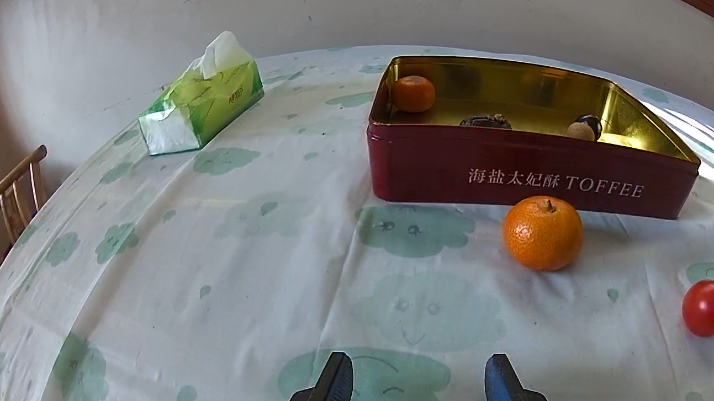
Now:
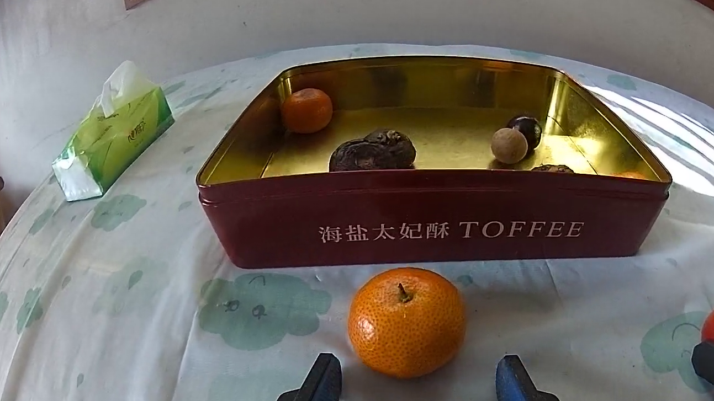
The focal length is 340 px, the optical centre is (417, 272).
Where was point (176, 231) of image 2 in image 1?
[308, 174]
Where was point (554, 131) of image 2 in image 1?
[607, 130]
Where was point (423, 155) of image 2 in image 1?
hidden
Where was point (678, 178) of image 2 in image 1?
[705, 173]
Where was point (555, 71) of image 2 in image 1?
[608, 82]
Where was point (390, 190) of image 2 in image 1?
[527, 146]
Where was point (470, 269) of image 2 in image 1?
hidden
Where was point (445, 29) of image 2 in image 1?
[499, 39]
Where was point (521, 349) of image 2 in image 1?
[611, 265]
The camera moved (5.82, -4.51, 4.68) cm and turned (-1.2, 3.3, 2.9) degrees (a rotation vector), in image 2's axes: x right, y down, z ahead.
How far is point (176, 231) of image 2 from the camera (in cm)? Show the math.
Same point in image 1: (308, 174)
Lens distortion: too large to triangulate
Estimated depth ≈ 17.6 cm
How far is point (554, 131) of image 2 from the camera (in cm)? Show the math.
Same point in image 1: (607, 130)
Lens distortion: too large to triangulate
Estimated depth ≈ 25.8 cm
